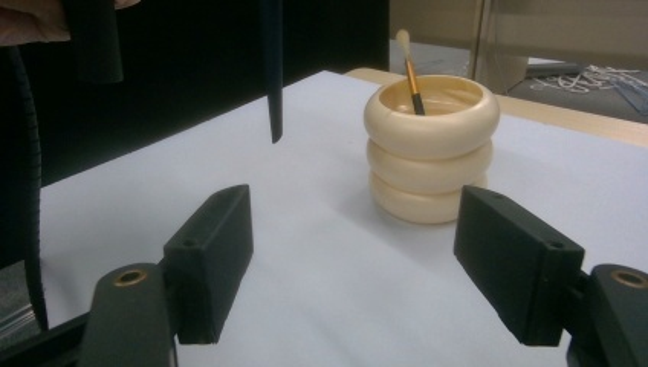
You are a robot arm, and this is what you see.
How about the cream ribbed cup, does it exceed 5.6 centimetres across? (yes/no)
Yes

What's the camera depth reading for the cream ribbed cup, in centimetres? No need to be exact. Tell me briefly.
Around 23 centimetres.

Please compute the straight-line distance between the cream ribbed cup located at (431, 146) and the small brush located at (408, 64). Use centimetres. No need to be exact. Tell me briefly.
Somewhere around 9 centimetres.

